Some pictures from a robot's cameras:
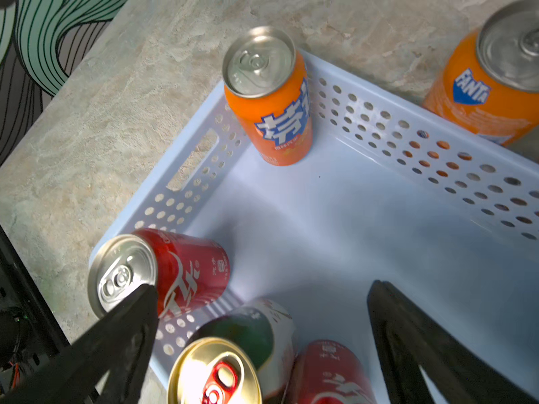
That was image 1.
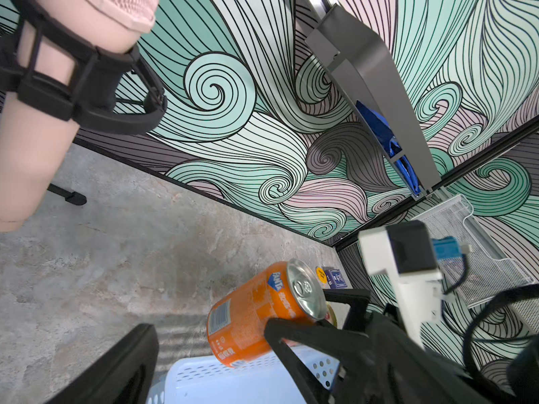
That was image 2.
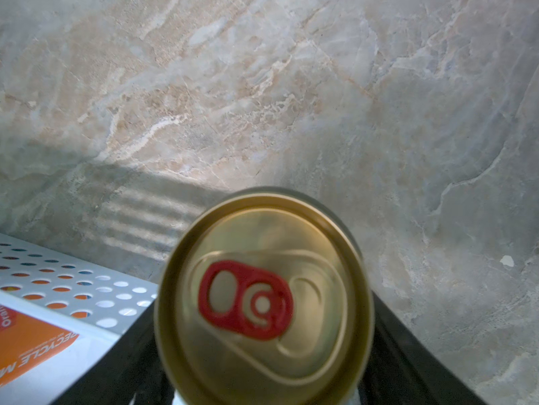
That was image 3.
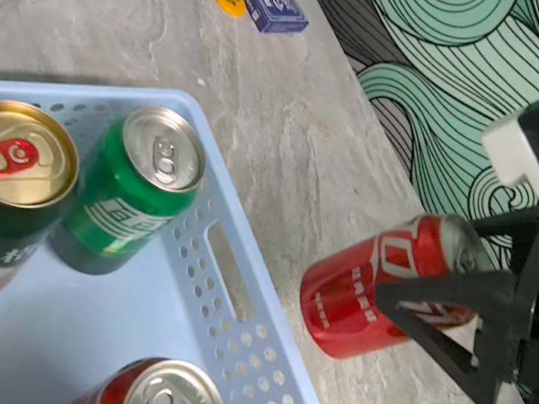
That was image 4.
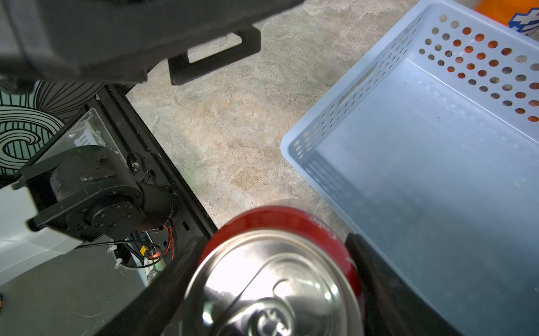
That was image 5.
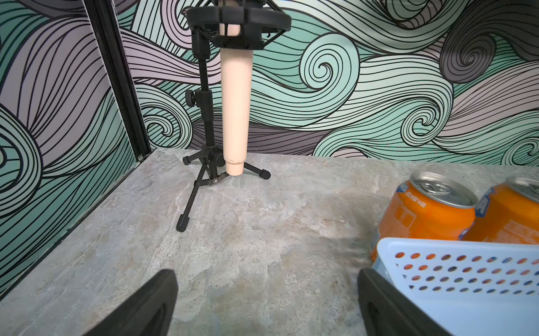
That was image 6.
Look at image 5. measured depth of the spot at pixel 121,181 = 20.7 centimetres
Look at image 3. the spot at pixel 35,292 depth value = 13.2 centimetres
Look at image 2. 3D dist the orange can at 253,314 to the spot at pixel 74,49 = 20.2 centimetres
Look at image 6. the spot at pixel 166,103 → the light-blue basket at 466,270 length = 56.4 centimetres
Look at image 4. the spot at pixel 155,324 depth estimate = 37.7 centimetres
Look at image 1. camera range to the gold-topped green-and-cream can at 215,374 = 11.5 centimetres
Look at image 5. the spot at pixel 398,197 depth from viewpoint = 25.2 centimetres
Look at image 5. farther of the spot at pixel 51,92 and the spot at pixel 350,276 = the spot at pixel 51,92
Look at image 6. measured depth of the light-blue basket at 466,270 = 18.5 centimetres
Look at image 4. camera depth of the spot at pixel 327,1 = 84.4 centimetres
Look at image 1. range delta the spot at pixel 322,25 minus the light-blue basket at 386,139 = 10.7 centimetres
